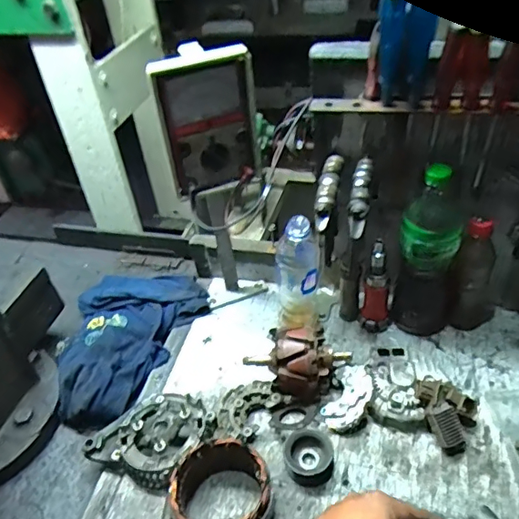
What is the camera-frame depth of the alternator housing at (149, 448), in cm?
67.3
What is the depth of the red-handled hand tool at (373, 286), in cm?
75.3
